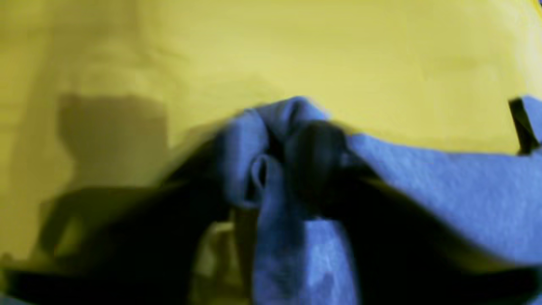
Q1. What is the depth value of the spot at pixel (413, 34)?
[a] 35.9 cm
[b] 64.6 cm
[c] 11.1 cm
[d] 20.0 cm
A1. [d]

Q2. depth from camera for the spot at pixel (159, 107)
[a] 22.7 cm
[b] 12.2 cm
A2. [b]

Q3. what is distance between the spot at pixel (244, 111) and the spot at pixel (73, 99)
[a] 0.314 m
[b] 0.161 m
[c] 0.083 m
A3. [c]

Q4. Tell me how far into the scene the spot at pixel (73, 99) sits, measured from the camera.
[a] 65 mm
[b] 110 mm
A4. [b]

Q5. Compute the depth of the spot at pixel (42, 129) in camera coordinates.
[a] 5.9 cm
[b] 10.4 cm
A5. [b]

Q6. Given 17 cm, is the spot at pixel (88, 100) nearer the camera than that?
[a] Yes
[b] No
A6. [a]

